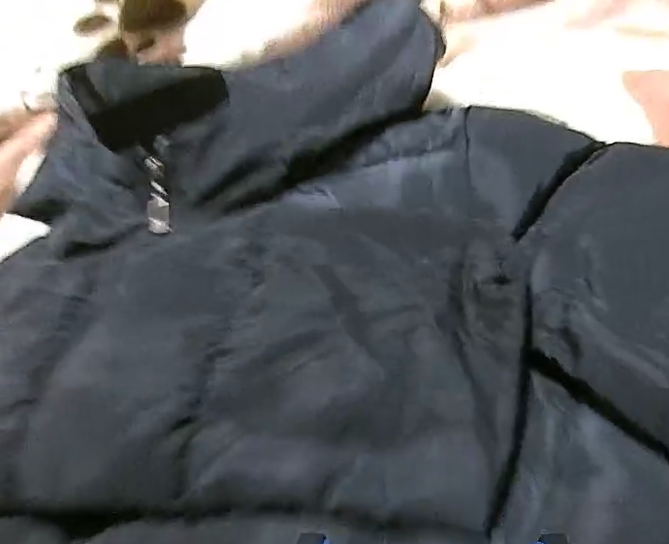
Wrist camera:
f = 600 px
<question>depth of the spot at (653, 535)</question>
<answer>Roughly 13.9 centimeters.</answer>
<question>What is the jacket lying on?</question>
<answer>A light patterned surface</answer>
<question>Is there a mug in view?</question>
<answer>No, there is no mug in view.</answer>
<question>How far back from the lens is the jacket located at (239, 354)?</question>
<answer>That's 21.5 centimeters.</answer>
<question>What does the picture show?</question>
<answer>A dark puffy jacket with a high collar and a zipper pull lies on a light patterned surface with brownish patches.</answer>
